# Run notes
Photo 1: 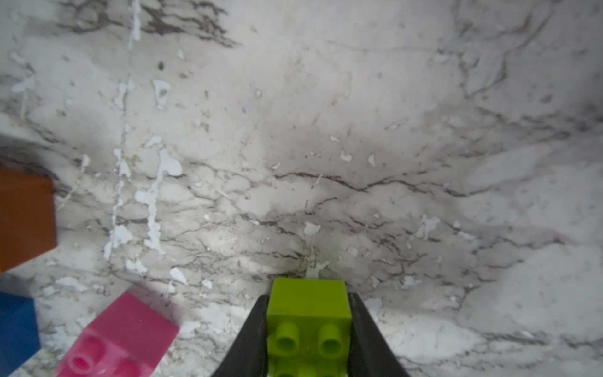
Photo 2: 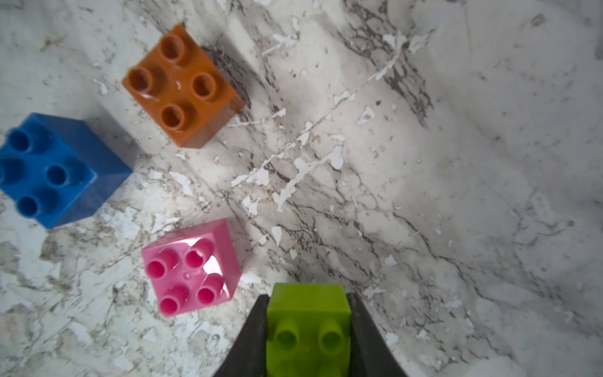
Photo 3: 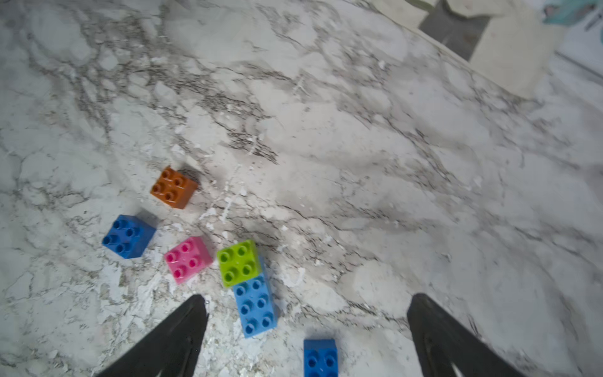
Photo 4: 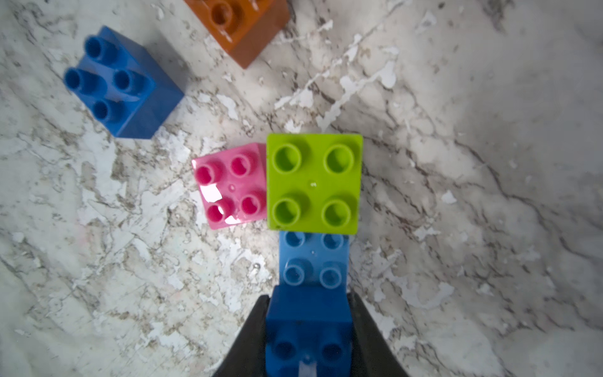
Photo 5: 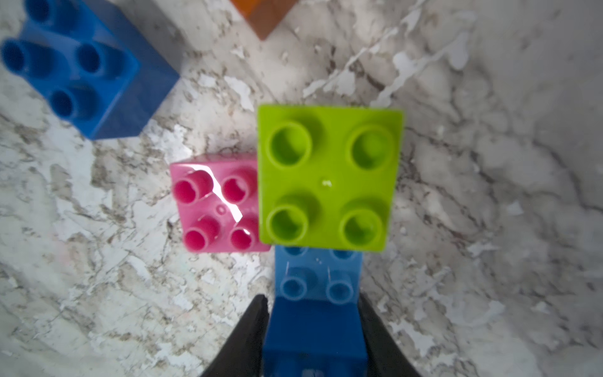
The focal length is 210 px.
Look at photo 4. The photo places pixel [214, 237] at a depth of 0.120 metres.
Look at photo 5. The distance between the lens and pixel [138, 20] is 0.077 metres.
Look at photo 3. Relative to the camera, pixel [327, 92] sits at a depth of 0.268 metres.
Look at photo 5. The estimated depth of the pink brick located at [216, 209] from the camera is 0.072 metres.
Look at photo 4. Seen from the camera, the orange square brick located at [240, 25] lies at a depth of 0.083 metres.
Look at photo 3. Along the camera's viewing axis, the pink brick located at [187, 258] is 0.210 metres out.
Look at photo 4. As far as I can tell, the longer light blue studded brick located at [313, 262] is 0.083 metres from the camera.
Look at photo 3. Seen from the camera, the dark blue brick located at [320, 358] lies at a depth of 0.194 metres.
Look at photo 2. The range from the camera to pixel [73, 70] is 0.097 metres.
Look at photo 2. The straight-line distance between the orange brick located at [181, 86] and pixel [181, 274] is 0.073 metres.
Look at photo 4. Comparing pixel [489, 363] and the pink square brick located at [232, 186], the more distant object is pixel [489, 363].
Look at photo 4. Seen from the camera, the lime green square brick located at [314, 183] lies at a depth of 0.067 metres.
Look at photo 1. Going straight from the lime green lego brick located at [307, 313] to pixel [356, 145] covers 0.059 metres.
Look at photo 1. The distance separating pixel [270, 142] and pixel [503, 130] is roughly 0.087 metres.
